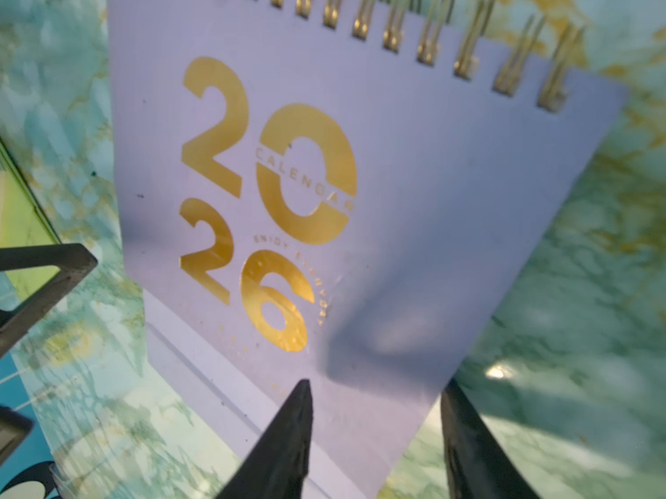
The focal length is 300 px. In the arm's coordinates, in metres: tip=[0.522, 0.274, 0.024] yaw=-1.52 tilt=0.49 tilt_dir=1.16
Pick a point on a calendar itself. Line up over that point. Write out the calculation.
Calendar itself: pixel (353, 153)
Going straight down, the gripper lands at: (376, 387)
Error right in the picture ≈ -0.003 m
Error up in the picture ≈ 0.070 m
Picture right, in the arm's axes = (cos(yaw), sin(yaw)) = (cos(-1.52), sin(-1.52)) = (0.051, -0.999)
Picture up, in the arm's axes = (-sin(yaw), cos(yaw)) = (0.999, 0.051)
Move = error right * picture right + error up * picture up = -0.003 * (0.051, -0.999) + 0.070 * (0.999, 0.051) = (0.070, 0.007) m
Target = tip + move = (0.522, 0.274) + (0.070, 0.007) = (0.592, 0.281) m
Length of the move = sqrt(0.070^2 + 0.007^2) = 0.070 m
Lined up before the move (within 0.02 m)? 0.070 >= 0.02, so no
